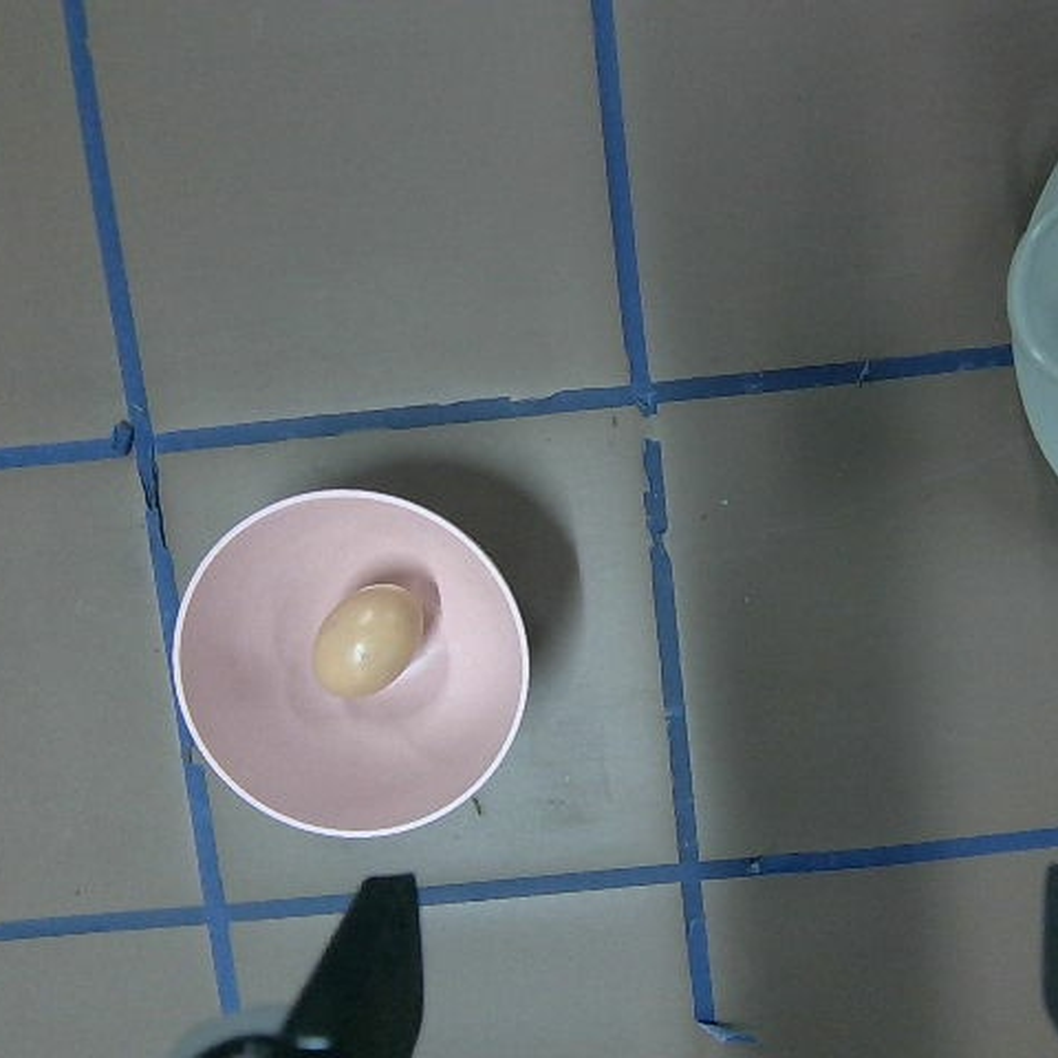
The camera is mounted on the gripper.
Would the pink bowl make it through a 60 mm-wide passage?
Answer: Nope
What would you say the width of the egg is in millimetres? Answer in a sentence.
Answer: It measures about 58 mm.
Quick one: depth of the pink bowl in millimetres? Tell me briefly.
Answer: Maybe 467 mm.
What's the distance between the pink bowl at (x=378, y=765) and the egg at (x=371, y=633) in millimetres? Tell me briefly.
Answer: Just about 62 mm.
